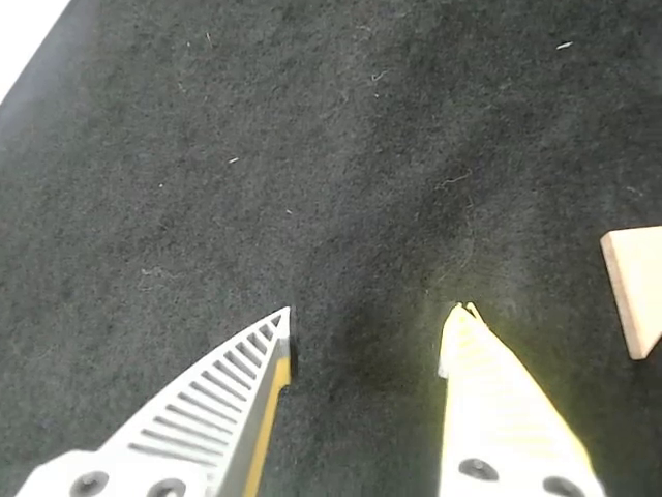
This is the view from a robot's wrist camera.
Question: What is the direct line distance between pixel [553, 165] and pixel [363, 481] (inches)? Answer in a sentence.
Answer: I'd say 4.3 inches.

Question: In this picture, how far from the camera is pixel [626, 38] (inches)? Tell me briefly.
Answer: Maybe 5.8 inches.

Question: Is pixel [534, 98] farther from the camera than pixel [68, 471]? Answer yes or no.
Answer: Yes

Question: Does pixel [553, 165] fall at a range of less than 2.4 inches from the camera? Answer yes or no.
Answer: No

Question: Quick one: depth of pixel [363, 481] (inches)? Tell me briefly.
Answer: Somewhere near 5.3 inches.

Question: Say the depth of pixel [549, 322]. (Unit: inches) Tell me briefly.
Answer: Maybe 5.3 inches.

